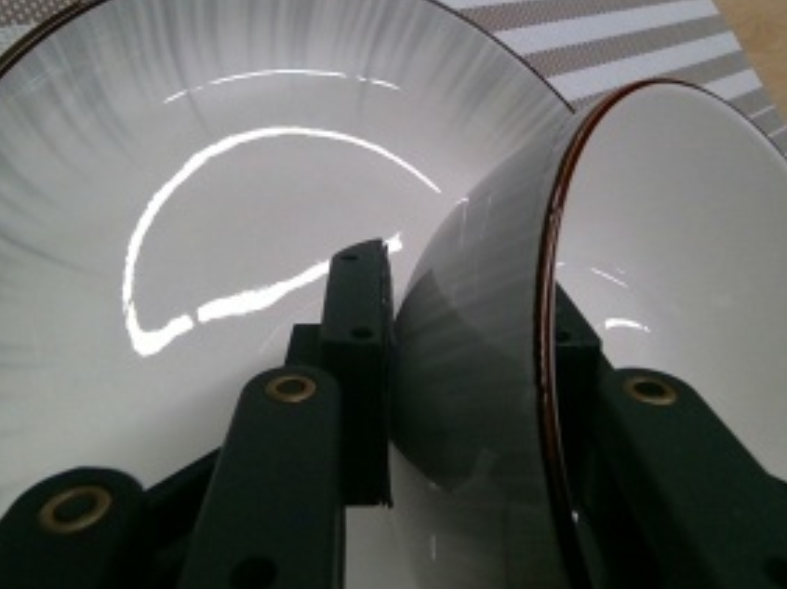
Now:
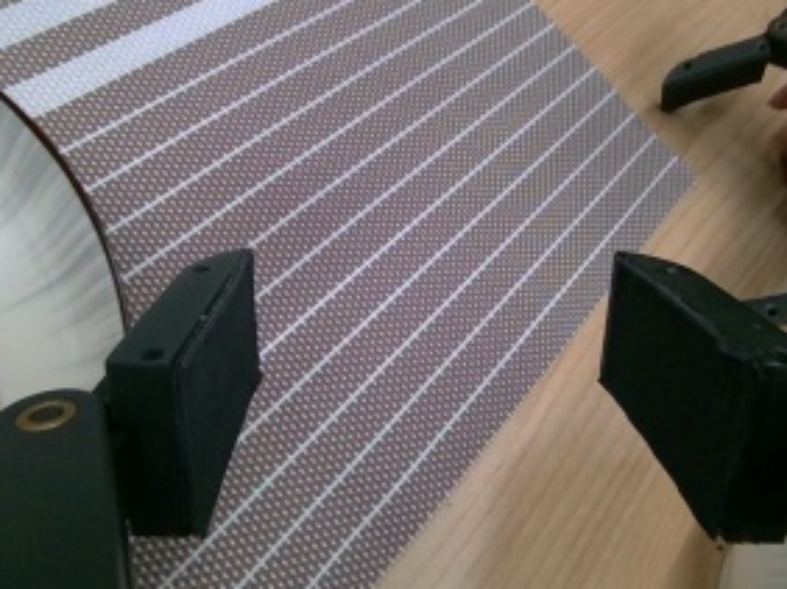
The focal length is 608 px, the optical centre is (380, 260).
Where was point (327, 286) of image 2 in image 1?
hidden
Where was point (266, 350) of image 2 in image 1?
hidden
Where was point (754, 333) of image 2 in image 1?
on the gripper
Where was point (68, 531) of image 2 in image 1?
on the gripper
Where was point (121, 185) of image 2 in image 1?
hidden
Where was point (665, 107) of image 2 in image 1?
out of view
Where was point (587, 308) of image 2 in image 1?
out of view
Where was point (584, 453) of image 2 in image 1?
out of view
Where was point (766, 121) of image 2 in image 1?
out of view
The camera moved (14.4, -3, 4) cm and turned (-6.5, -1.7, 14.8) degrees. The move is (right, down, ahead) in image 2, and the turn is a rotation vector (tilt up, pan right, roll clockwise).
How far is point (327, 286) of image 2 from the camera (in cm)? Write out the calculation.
Match in image 1: hidden, so can't triangulate
Depth: about 17.7 cm
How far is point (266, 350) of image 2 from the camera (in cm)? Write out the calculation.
Match in image 1: hidden, so can't triangulate
Depth: about 16.4 cm
